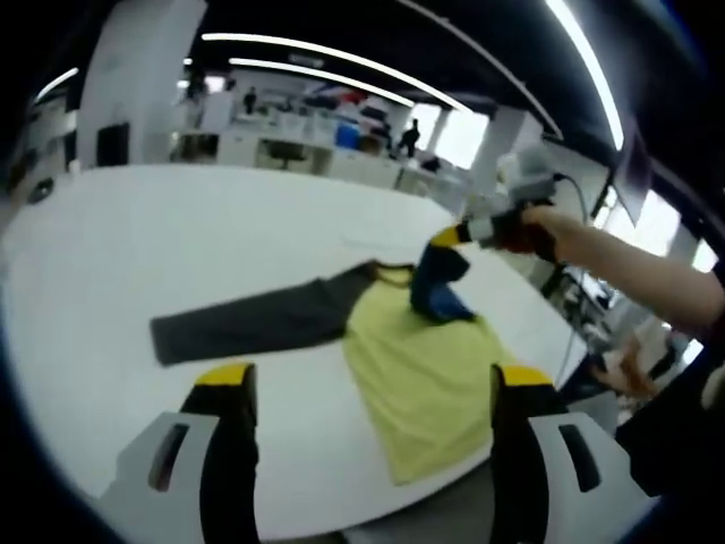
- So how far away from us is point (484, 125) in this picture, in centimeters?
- Around 456.5 centimeters.
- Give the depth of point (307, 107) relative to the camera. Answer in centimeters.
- Around 536.7 centimeters.
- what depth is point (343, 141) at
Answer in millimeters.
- Around 2361 millimeters.
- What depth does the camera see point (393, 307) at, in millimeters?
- Around 468 millimeters.
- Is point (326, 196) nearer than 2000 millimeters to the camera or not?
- Yes.
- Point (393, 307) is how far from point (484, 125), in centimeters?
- Around 592.9 centimeters.
